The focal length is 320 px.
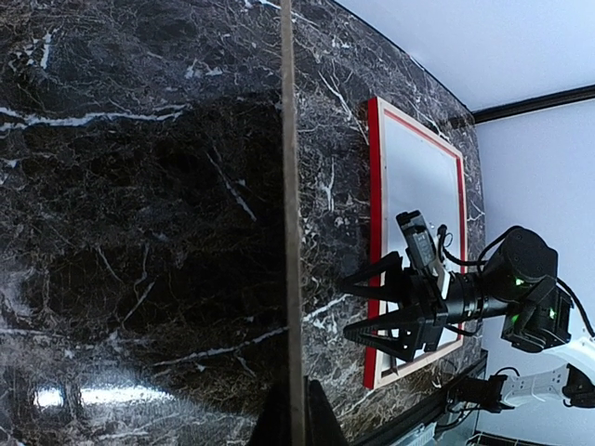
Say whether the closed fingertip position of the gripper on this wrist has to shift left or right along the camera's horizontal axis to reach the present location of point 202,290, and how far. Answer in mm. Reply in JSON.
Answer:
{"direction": "left", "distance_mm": 84}

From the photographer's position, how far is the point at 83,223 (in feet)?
0.73

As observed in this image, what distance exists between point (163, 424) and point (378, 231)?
35.5 cm

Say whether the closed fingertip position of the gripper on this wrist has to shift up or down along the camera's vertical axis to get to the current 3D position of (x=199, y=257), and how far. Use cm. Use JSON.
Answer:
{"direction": "up", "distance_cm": 2.3}

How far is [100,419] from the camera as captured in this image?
0.689ft

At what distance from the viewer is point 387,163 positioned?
1.547 ft

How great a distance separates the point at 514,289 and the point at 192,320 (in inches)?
12.50

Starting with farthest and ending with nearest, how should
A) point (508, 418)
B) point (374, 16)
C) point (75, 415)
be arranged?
point (508, 418)
point (374, 16)
point (75, 415)

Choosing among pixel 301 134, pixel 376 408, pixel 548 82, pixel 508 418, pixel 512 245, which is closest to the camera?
pixel 512 245

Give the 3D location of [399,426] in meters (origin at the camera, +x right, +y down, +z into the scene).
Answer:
(0.197, 0.362, 0.470)

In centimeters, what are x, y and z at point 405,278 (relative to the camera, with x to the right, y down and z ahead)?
(13.4, 6.2, 34.8)

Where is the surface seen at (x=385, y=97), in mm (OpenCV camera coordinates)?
(164, -217, 500)

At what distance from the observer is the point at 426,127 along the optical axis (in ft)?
1.92

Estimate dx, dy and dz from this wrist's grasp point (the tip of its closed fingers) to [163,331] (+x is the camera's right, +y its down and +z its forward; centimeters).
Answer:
(-11.5, 4.1, 16.5)

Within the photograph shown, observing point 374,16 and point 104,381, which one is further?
point 374,16

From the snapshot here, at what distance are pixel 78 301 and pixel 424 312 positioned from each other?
0.30 m

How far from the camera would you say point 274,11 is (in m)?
0.36

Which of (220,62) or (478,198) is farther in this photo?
(478,198)

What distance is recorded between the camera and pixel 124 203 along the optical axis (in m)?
0.25

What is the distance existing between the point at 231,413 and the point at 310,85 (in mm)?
402

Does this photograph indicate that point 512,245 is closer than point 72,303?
No

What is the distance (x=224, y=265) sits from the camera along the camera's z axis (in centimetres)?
30.2

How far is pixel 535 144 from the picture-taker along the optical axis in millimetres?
721

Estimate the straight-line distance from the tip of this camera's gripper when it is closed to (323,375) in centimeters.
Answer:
31.2

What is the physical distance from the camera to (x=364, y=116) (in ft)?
1.50

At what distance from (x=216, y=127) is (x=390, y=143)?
294 mm

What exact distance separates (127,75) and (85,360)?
25.5 cm
